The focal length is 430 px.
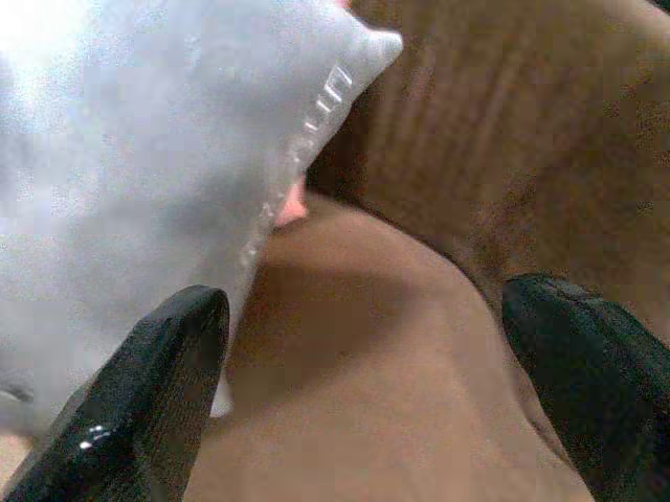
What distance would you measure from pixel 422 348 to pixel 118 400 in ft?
1.585

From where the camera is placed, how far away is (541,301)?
0.086 meters

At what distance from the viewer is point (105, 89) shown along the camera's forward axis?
219mm

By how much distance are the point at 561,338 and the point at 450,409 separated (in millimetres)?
432

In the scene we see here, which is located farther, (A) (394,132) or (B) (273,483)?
(A) (394,132)

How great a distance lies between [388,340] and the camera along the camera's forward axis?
0.506 metres

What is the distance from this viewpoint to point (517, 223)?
53.6cm

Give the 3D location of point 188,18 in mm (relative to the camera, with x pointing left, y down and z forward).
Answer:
(75, -118, 219)

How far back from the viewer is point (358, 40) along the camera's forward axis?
0.940 feet

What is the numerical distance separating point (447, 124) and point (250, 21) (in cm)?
39.0

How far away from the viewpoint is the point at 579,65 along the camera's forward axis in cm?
48.5

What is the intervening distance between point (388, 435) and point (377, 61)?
353mm

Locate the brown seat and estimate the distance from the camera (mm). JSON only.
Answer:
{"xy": [377, 357], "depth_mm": 486}

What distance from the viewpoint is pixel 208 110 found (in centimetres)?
23.6

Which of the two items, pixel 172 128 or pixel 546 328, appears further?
pixel 172 128

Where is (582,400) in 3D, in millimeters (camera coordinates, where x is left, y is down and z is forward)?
(-45, 28, 75)

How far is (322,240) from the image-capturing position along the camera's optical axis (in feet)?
1.973
